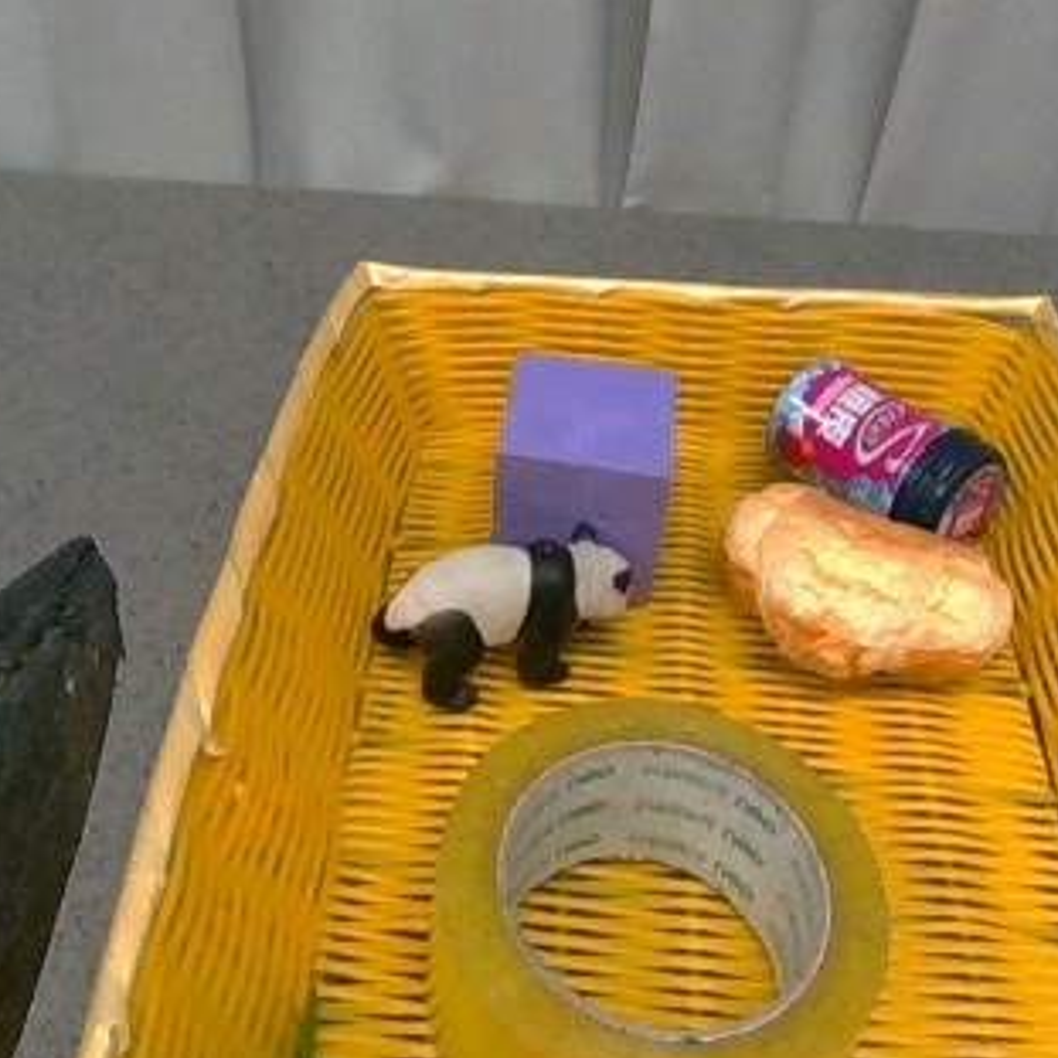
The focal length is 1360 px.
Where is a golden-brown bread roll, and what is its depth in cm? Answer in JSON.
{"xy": [858, 590], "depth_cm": 42.5}
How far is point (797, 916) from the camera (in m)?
0.352
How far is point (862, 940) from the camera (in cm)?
32.5
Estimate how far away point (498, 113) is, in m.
0.705
